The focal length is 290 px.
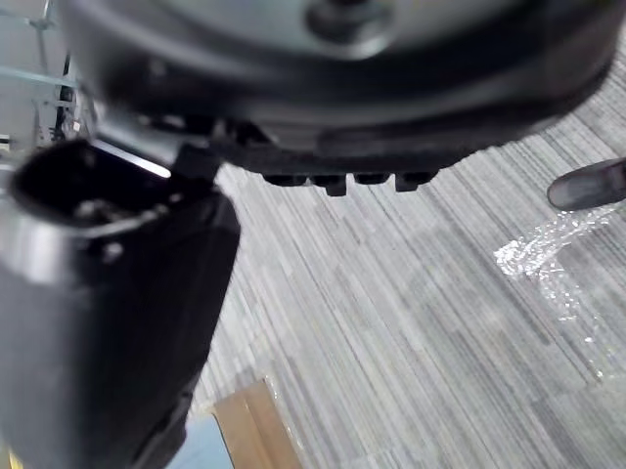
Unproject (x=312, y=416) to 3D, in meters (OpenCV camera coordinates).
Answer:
(-0.023, 0.539, 0.910)

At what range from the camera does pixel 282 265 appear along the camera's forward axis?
39.42 inches

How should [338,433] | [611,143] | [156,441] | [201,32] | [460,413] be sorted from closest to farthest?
[201,32] < [156,441] < [611,143] < [460,413] < [338,433]

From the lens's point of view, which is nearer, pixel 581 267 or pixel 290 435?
pixel 581 267

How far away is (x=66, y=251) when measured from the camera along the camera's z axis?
42 mm

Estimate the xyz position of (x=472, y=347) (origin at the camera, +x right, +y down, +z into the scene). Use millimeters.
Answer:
(339, 238, 662)

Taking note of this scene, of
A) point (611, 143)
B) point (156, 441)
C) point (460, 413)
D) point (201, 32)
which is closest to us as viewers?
point (201, 32)

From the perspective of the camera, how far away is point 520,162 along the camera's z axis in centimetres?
61.5

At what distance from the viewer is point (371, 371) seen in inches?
31.76

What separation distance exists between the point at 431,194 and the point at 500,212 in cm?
15.1

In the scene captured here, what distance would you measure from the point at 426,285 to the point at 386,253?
13.0 cm

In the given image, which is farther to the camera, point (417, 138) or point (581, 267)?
point (581, 267)

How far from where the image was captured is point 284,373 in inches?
38.57

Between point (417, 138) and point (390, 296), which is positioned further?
point (390, 296)

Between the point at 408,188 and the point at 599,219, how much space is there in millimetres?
646

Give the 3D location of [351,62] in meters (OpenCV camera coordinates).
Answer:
(0.005, -0.026, 0.043)

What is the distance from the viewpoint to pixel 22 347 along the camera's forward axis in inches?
1.83

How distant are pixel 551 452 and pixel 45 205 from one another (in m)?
0.84

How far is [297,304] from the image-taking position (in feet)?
3.13

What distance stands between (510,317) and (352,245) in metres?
0.40

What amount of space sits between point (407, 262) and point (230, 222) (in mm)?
732

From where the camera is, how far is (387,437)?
2.534 feet

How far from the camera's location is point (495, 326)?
639 millimetres
